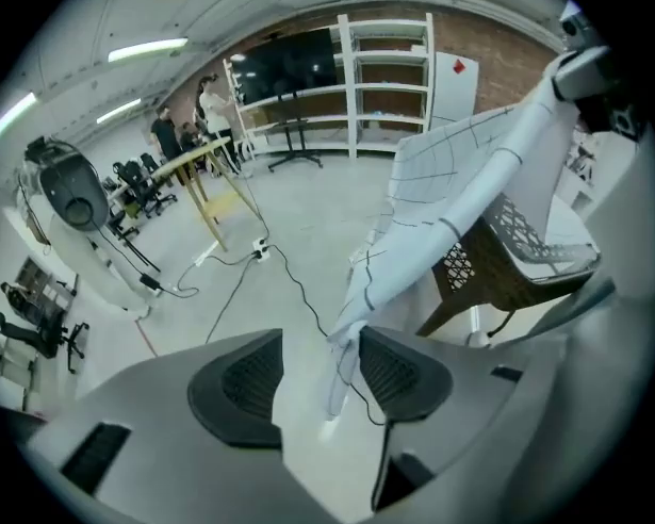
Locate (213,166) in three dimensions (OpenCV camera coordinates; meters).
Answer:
(-1.997, -1.665, 2.169)

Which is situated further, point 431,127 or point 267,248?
point 431,127

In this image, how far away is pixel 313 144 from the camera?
2.215 m

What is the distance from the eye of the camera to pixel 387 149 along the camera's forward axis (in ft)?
6.256

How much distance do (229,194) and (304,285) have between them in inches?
38.51

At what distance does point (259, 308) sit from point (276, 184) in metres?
1.492

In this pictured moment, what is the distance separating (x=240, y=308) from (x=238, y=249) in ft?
1.617

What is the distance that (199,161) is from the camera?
93.68 inches

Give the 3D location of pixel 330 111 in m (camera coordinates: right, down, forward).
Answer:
(0.079, -2.520, 2.058)

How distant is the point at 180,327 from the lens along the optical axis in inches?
28.92

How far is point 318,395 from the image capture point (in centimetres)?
56.3

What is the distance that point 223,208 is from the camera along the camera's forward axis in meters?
1.006

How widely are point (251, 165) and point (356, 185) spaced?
202.9 cm

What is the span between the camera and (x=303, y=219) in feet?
4.127

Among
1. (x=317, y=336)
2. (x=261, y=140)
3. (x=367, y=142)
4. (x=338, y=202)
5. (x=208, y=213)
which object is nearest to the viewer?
(x=317, y=336)

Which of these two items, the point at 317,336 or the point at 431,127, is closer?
the point at 317,336

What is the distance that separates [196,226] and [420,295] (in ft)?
6.702

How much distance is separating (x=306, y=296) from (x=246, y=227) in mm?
858

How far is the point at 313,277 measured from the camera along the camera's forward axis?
0.922m

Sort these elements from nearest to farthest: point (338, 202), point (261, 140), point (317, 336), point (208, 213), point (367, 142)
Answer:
point (317, 336), point (208, 213), point (338, 202), point (367, 142), point (261, 140)

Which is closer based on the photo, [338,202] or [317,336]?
[317,336]

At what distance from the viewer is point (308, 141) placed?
240.2 centimetres

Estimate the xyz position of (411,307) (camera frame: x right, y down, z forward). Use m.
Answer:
(0.428, 0.233, 0.758)
